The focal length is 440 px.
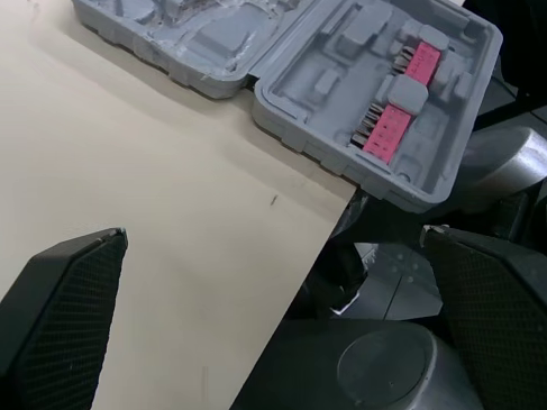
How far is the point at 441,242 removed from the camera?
0.324 feet

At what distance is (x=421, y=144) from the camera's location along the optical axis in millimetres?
267

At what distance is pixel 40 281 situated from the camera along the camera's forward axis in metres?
0.067

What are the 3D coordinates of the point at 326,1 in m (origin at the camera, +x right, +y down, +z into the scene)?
(0.036, -0.141, 0.308)

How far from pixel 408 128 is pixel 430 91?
4.6cm

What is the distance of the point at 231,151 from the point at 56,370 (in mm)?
183

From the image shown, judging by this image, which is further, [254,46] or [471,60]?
[471,60]

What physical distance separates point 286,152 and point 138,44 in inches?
4.12

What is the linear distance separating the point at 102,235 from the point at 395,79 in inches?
9.31

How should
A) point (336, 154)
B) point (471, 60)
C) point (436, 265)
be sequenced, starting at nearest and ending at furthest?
point (436, 265) < point (336, 154) < point (471, 60)

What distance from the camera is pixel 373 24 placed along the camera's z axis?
1.017 ft

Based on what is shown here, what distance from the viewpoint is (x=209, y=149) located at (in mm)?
236

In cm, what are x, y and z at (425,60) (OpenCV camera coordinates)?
(10.1, -9.7, 30.2)

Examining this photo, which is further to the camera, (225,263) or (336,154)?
(336,154)

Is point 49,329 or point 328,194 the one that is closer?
point 49,329

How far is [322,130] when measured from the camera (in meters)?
0.255

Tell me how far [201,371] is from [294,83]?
17.1cm

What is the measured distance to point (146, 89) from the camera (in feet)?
0.807

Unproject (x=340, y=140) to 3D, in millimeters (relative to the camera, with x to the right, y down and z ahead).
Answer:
(38, -37, 256)

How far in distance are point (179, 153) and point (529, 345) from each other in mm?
189

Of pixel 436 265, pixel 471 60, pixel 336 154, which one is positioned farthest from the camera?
pixel 471 60

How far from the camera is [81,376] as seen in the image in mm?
74

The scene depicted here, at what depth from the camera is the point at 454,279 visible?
3.66 inches
